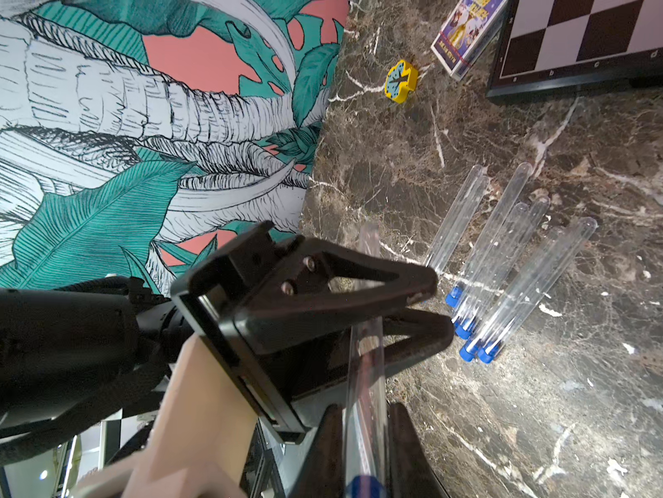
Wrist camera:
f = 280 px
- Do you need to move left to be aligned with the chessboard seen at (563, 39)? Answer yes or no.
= no
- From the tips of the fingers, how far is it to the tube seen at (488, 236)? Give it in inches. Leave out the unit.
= 10.3
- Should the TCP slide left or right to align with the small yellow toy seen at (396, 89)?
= right
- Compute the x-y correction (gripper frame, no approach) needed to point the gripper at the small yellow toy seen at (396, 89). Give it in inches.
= right 1.9; up 4.3
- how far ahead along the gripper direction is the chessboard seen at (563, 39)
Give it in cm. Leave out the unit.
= 22.3
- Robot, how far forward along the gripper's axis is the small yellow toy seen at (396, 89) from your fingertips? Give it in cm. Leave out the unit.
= 40.9
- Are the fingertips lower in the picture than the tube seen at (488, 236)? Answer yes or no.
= yes
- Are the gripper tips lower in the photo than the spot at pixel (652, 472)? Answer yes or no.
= no
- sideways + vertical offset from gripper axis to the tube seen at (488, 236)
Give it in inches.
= right 5.4; down 1.1
